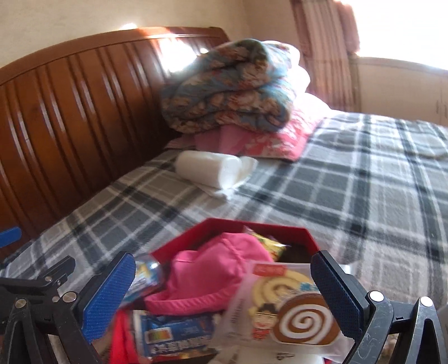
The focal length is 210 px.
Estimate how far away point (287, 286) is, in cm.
15.7
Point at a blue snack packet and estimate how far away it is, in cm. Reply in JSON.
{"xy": [174, 333], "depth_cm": 18.1}
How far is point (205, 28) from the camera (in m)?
0.888
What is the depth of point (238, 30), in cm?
121.9
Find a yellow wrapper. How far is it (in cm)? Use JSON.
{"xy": [269, 244], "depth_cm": 24.4}
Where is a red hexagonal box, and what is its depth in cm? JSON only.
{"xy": [302, 234], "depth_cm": 26.5}
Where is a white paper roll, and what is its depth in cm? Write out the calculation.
Pixel: (210, 171)
Edges: (205, 184), (209, 152)
Span in the image = √((209 − 205)² + (184 − 152)²) = 32 px
Actual span ≈ 7.2 cm
Depth = focal length × actual span / span in the image = 210 × 7.2 / 32 = 47.2 cm
